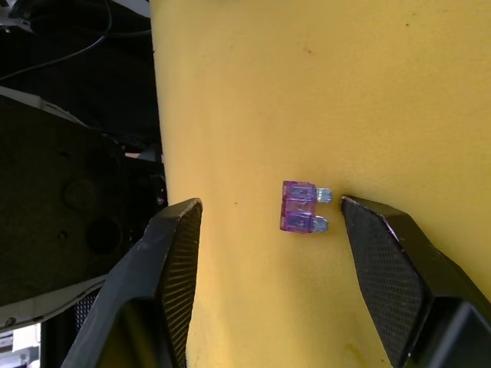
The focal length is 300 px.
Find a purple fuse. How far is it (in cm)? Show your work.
Pixel: (301, 195)
Endpoints: (304, 232), (307, 182)
Span in pixels = sqrt((307 - 304)**2 + (232 - 182)**2) = 50 px
Actual span ~ 1.7 cm
Distance from the camera = focal length * actual span / span in pixels = 300 * 1.7 / 50 = 10.2 cm
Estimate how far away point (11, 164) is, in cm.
21.1
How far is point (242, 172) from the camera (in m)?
0.138
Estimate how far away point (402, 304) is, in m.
0.066
